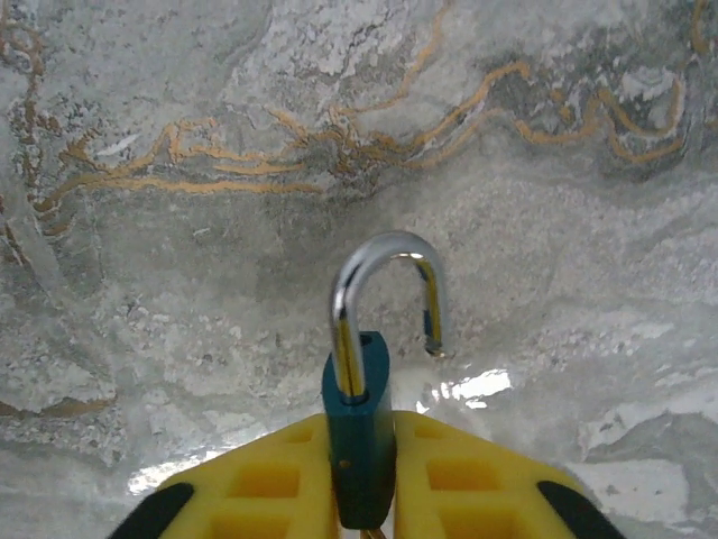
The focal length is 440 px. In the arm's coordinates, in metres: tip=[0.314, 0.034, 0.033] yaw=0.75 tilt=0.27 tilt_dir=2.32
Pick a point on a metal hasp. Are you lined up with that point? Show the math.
Metal hasp: at (355, 381)
Spot straight below the gripper: (365, 435)
Gap right in the picture ≈ -0.002 m
Gap up in the picture ≈ 0.024 m
Picture right, in the arm's axes = (cos(yaw), sin(yaw)) = (cos(0.75), sin(0.75)) = (0.732, 0.682)
Picture up, in the arm's axes = (-sin(yaw), cos(yaw)) = (-0.682, 0.732)
Move = gap right × picture right + gap up × picture up = -0.002 × (0.732, 0.682) + 0.024 × (-0.682, 0.732) = (-0.018, 0.016) m
Target = tip + move = (0.314, 0.034) + (-0.018, 0.016) = (0.296, 0.050) m
Distance to move = √((-0.018)² + 0.016²) = 0.024 m
Lined up (within 0.02 m)? 0.024 ≥ 0.02, so no
